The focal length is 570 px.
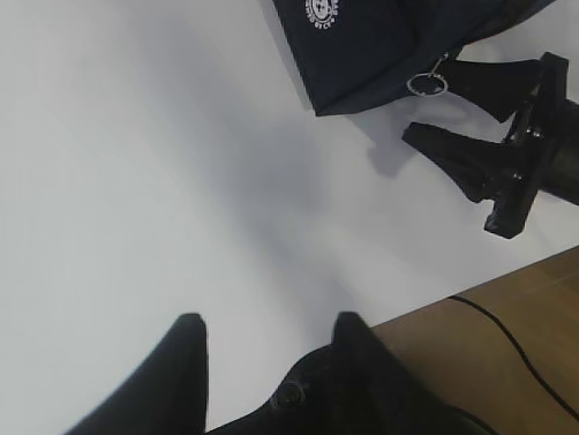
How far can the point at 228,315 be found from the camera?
0.441 m

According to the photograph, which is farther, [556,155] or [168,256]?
[168,256]

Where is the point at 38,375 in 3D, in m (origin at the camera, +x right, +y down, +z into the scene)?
(-0.177, 0.111, 0.397)

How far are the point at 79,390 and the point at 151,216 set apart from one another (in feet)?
0.443

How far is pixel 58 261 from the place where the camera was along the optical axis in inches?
16.10

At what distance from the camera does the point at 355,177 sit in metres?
0.484

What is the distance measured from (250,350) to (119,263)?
12.1 cm

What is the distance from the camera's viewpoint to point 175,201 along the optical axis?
438 mm

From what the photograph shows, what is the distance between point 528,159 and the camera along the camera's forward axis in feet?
1.099

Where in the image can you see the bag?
[375,15]

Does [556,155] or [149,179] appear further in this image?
[149,179]

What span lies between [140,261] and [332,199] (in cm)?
16.5

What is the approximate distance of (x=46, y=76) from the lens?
1.381ft

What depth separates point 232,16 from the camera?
469 millimetres

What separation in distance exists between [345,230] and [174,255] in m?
0.143

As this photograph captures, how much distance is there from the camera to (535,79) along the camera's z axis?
1.204 ft

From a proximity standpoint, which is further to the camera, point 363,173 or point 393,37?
point 363,173

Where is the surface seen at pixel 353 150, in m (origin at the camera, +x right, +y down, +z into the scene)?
(0.055, -0.057, 0.487)
